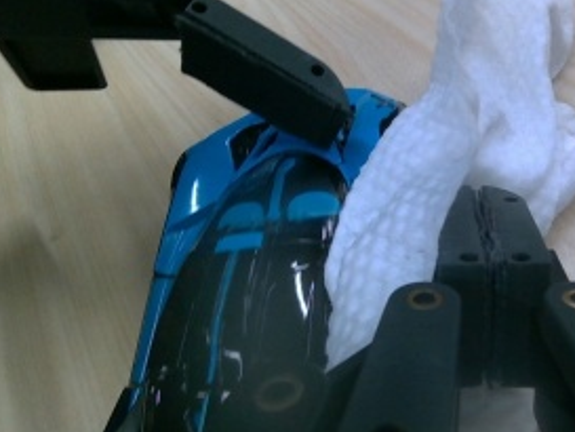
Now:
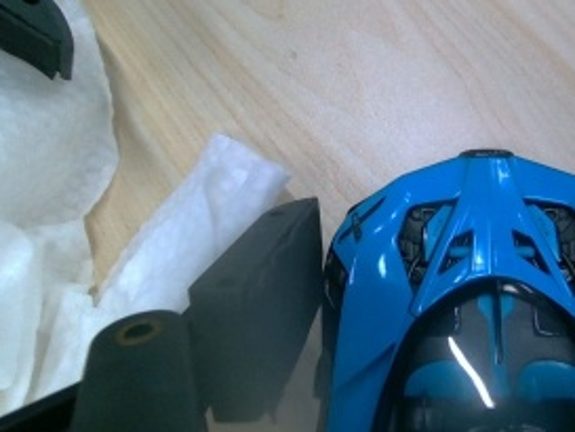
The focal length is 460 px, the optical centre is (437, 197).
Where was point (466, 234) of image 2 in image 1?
[276, 128]
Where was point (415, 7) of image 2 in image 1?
[300, 21]
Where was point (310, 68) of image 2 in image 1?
hidden
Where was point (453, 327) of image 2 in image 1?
[253, 180]
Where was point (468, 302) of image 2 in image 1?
[266, 164]
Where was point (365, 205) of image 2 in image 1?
[221, 128]
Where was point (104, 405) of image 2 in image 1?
on the gripper
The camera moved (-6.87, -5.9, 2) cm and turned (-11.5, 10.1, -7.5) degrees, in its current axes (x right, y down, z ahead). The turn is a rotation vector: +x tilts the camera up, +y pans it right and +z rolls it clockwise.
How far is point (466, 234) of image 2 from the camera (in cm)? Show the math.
Match in image 1: (276, 128)
Lens distortion: small
With the camera's turn undone = (276, 128) rotated by (11.5, -10.1, 7.5) degrees = (183, -11)
Disparity in x = 183 − 466 = -283 px
Pixels from centre = 183 − 437 = -254 px
Depth = (focal length × move right − pixels from centre × move ahead) ÷ disparity = (460 × (-6.87) − (-254) × 2) ÷ (-283) = (-3160.2 − (-508)) ÷ (-283) = -2652.2 ÷ (-283) = 9.4 cm
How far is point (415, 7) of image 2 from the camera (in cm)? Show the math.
Match in image 1: (300, 21)
Lens distortion: small
With the camera's turn undone = (300, 21) rotated by (11.5, -10.1, 7.5) degrees = (220, -140)
Disparity in x = 220 − 415 = -195 px
Pixels from centre = 220 − 437 = -217 px
Depth = (focal length × move right − pixels from centre × move ahead) ÷ disparity = (460 × (-6.87) − (-217) × 2) ÷ (-195) = (-3160.2 − (-434)) ÷ (-195) = -2726.2 ÷ (-195) = 14.0 cm
